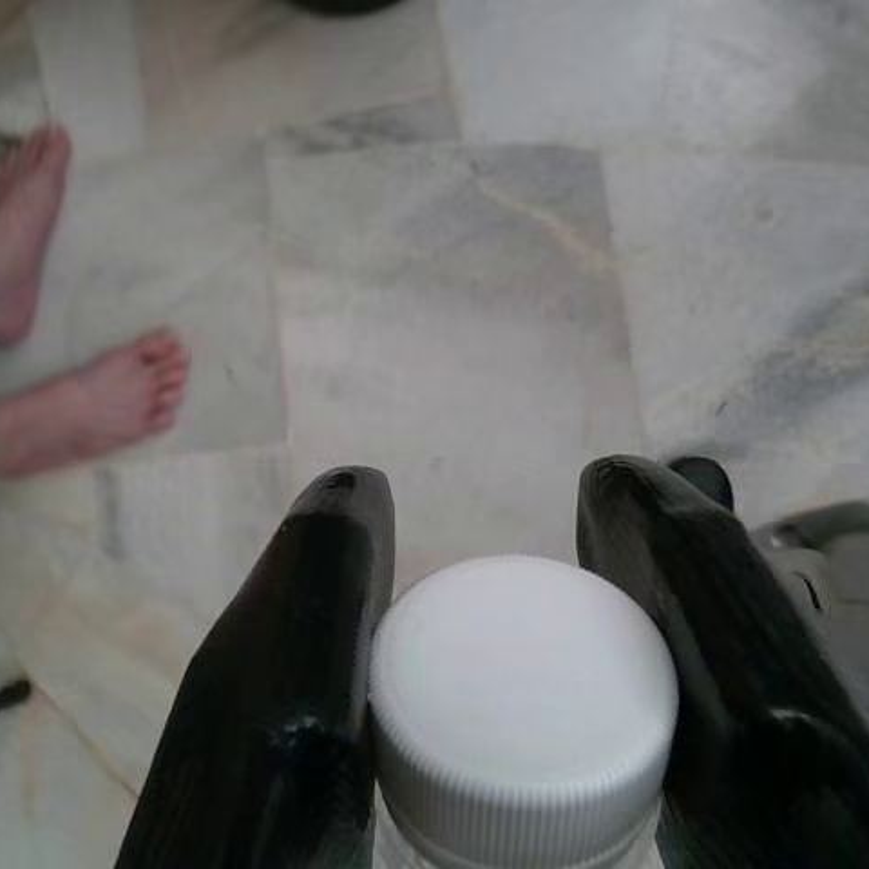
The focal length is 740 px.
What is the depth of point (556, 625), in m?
0.068
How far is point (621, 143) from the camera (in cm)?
67.5
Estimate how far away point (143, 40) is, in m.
0.817
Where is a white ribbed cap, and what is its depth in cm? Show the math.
Location: (524, 705)
Edge pixels: (372, 712), (676, 712)
Size in pixels = 676 - 372 = 304 px
True size ≈ 2.6 cm
Distance from the camera = focal length × true size / size in pixels = 740 × 2.6 / 304 = 6.3 cm
